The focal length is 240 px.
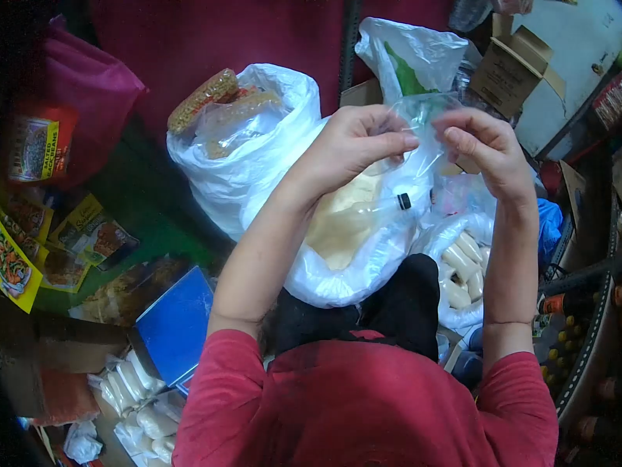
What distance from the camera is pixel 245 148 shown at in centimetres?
38.7

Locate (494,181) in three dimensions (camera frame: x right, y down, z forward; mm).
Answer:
(171, -52, 173)

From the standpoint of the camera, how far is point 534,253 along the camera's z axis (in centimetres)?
18.9

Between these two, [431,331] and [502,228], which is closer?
[502,228]

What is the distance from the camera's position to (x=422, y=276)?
0.546m

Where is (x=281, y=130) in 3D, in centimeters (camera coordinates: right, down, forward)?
(-5.7, -18.2, 39.6)

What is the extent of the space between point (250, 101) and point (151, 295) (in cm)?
61.6

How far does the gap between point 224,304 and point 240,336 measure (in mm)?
43

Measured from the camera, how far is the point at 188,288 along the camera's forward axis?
23.97 inches

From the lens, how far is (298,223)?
245 mm

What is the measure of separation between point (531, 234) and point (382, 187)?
0.314 metres

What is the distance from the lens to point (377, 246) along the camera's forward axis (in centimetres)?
41.6

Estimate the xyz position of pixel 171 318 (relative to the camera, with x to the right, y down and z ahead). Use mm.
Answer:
(-434, 248, 605)

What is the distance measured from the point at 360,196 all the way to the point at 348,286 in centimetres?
21.7

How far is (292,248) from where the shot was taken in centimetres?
26.3

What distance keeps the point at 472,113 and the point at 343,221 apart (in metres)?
0.358

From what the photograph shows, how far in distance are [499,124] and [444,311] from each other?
0.572m

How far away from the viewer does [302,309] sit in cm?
50.4

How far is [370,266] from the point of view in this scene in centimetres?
38.7
